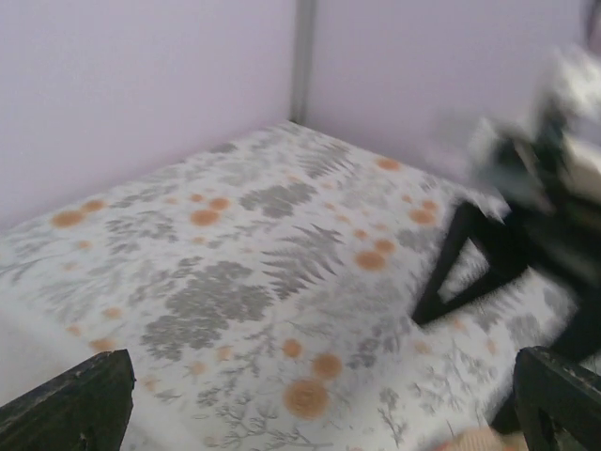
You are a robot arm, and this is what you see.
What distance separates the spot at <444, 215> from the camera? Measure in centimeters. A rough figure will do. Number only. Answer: 63
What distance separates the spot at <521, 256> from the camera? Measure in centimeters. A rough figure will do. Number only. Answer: 24
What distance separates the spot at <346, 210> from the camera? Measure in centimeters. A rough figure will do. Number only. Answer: 62
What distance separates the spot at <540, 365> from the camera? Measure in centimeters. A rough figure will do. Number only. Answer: 8
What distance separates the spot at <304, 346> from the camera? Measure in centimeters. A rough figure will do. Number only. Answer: 41
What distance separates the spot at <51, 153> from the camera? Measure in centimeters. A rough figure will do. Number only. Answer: 54
